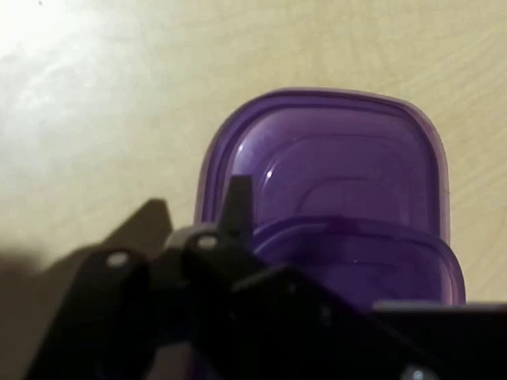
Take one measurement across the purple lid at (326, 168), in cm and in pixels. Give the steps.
Real size: about 6.1 cm
Edges: (323, 215), (333, 91)
Apparent size = sqrt((333 - 323)^2 + (215 - 91)^2) = 124 px
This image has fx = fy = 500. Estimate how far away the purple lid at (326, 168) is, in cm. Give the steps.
Distance = focal length * real size / apparent size = 500 * 6.1 / 124 = 24.6 cm
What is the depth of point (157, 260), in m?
0.117
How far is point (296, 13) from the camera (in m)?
0.239
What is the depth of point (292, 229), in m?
0.222
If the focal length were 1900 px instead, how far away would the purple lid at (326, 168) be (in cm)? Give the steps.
Distance = focal length * real size / apparent size = 1900 * 6.1 / 124 = 93.5 cm
